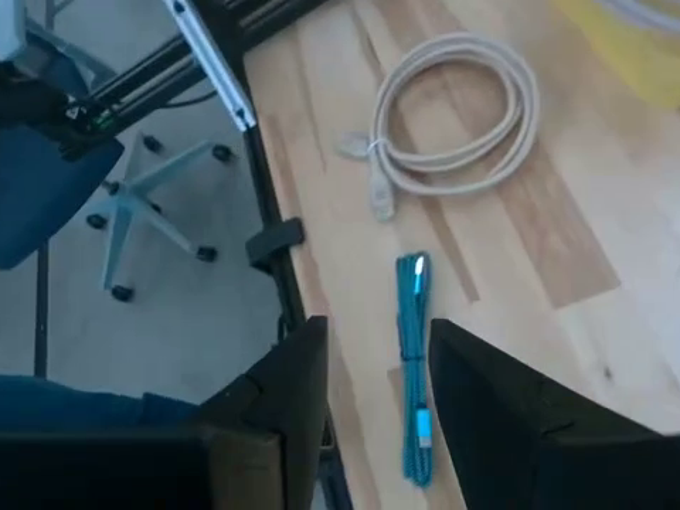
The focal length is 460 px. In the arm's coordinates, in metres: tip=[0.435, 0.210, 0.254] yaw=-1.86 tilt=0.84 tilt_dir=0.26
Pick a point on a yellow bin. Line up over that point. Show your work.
Yellow bin: at (673, 68)
Going straight down, the gripper lands at: (538, 388)
Offset right in the picture ~ 0.114 m
Offset up in the picture ~ 0.197 m
Picture right, in the arm's axes = (cos(yaw), sin(yaw)) = (cos(-1.86), sin(-1.86)) = (-0.285, -0.958)
Picture up, in the arm's axes = (-sin(yaw), cos(yaw)) = (0.958, -0.285)
Move = offset right * picture right + offset up * picture up = 0.114 * (-0.285, -0.958) + 0.197 * (0.958, -0.285) = (0.156, -0.165) m
New position = tip + move = (0.435, 0.210) + (0.156, -0.165) = (0.591, 0.045) m
Distance to move = sqrt(0.156**2 + (-0.165)**2) = 0.227 m
Already lined up (within 0.02 m)? 0.227 >= 0.02, so no
